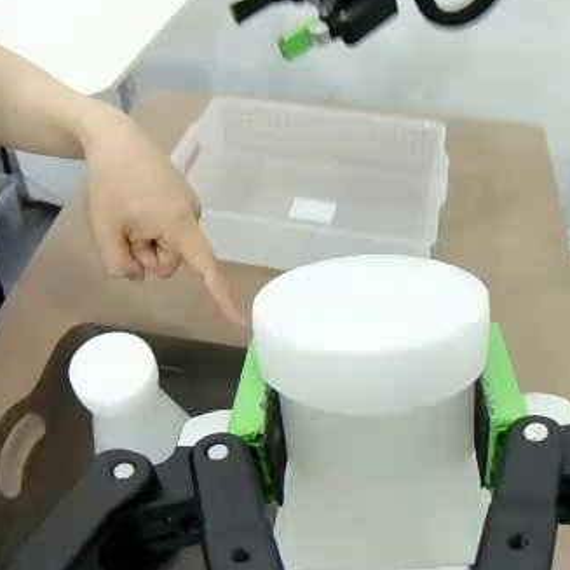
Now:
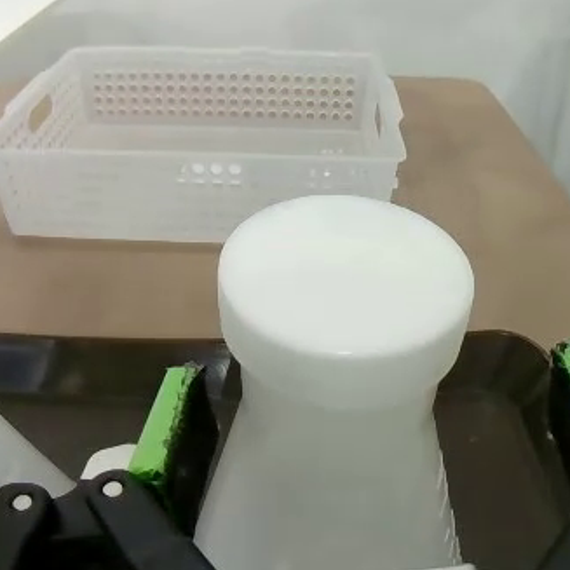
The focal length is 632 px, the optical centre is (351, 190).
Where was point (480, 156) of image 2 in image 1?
[513, 214]
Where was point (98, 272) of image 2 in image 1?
[227, 287]
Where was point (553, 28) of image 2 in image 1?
out of view
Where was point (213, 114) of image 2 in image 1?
[319, 155]
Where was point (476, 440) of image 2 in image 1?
hidden
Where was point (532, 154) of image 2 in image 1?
[556, 215]
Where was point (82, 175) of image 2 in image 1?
[221, 225]
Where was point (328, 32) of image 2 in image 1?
hidden
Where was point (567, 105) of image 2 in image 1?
out of view
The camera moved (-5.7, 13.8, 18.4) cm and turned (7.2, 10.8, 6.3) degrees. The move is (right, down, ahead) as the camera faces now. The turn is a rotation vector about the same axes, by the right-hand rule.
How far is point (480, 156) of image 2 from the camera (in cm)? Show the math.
Same point in image 1: (513, 214)
Lens distortion: small
Without the rotation = (513, 214) rotated by (-7.2, -10.8, -6.3) degrees = (398, 281)
Parallax in y = 281 - 156 = 125 px
Pixels from centre = 281 - 190 = 91 px
Depth = (focal length × move down - pixels from centre × move ahead) / parallax = (632 × 13.8 - 91 × 18.4) / 125 = (8721.6 - 1674.4) / 125 = 7047.2 / 125 = 56.4 cm
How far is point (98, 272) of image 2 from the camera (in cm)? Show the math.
Same point in image 1: (227, 287)
Lens distortion: too large to triangulate
Depth ≈ 38.3 cm
